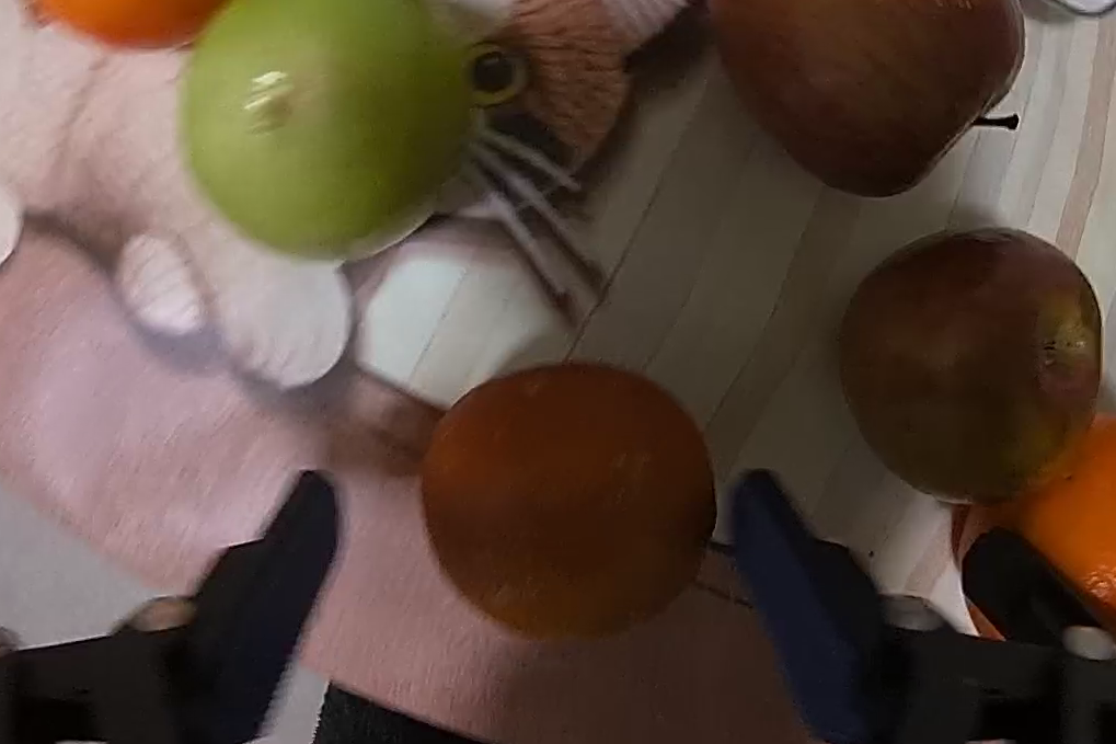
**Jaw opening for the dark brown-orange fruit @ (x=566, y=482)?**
Maybe 2.0 in.

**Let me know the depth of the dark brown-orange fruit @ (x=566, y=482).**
About 4.0 in.

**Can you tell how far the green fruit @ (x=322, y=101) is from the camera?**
It's about 3.6 in away.

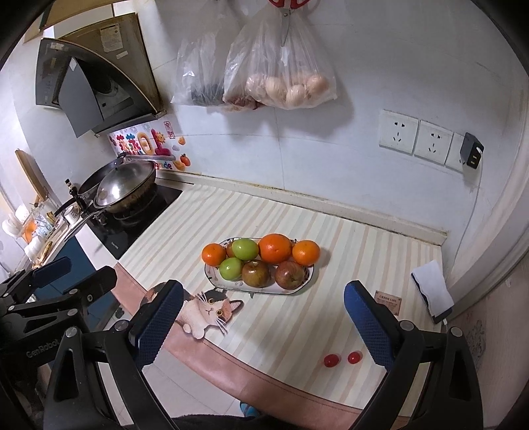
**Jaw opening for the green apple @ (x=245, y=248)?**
Maybe 2.4 in.

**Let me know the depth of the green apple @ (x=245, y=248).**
About 18.3 in.

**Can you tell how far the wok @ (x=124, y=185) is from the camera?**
It's about 24.9 in away.

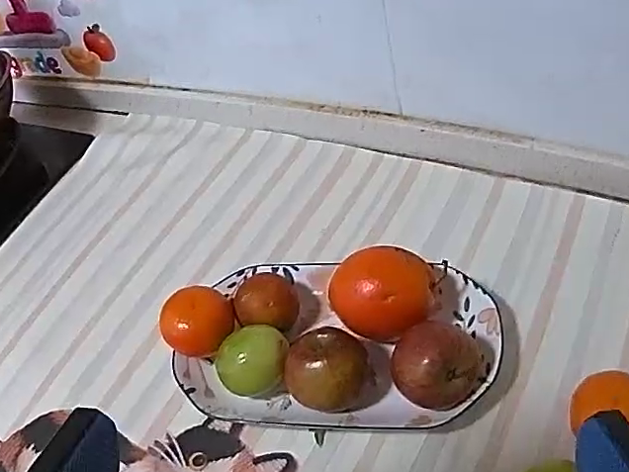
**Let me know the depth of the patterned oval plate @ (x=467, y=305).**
About 20.1 in.

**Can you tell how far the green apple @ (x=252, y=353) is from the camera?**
It's about 18.4 in away.

